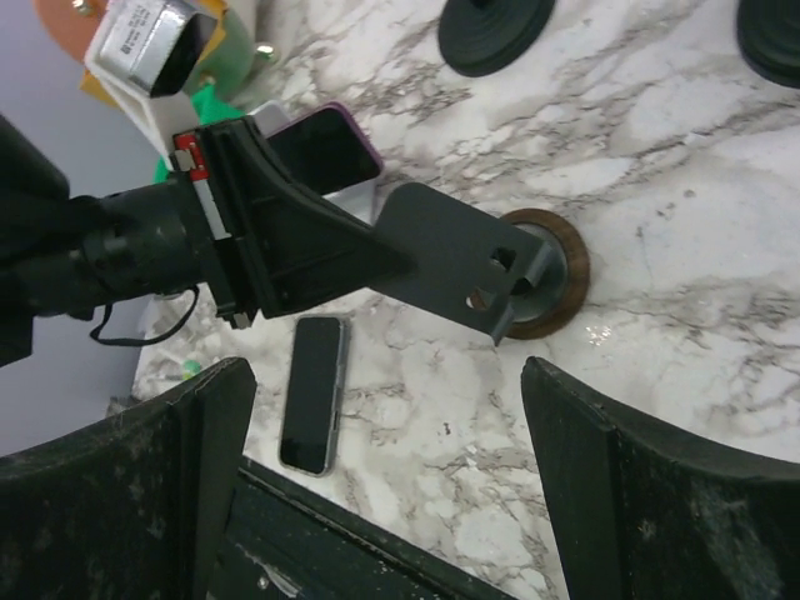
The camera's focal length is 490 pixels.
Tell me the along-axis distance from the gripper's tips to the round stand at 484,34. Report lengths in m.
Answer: Estimated 0.357 m.
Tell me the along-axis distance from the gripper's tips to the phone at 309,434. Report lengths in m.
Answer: Estimated 0.123 m.
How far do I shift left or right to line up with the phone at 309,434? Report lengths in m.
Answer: Should be 0.082 m to the left.
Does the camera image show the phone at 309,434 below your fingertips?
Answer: Yes.
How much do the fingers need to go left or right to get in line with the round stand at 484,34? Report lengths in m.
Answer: 0.076 m to the right or so.
